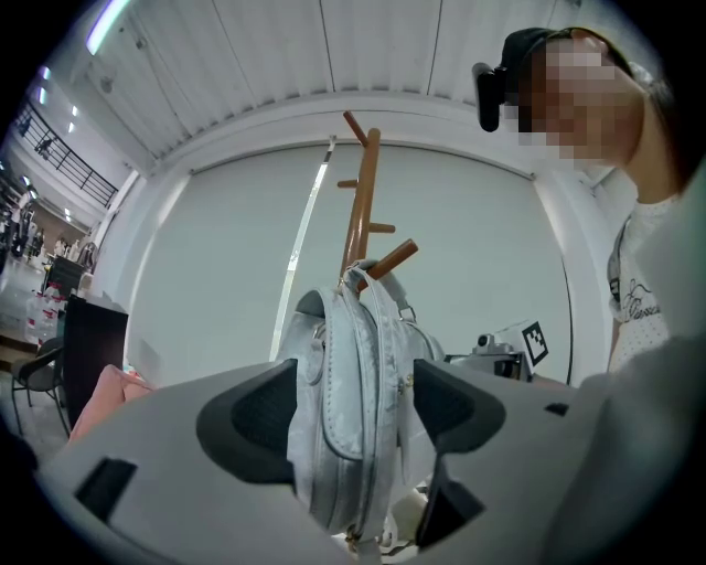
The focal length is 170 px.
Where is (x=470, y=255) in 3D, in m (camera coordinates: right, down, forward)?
(0.569, -0.131, 0.717)

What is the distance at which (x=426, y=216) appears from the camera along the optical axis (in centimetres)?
79.5

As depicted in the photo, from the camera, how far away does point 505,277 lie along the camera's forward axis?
2.199 ft

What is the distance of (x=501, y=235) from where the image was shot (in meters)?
0.740

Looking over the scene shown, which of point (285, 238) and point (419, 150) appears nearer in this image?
point (285, 238)

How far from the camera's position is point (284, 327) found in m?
0.670

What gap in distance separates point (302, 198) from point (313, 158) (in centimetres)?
40.9

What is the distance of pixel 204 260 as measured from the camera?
2.681ft

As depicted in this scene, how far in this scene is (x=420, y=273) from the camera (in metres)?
0.708

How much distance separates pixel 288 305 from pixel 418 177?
3.377ft

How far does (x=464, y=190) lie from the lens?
0.844 m

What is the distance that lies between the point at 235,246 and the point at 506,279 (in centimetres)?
146.6

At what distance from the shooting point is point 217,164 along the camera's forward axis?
3.792 ft

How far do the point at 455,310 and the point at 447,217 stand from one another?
488mm

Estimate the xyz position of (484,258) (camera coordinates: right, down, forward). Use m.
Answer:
(0.653, -0.117, 0.707)

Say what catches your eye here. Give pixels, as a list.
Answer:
- backpack (353, 408)

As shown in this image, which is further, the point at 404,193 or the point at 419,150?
the point at 419,150

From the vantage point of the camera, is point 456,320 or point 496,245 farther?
point 496,245
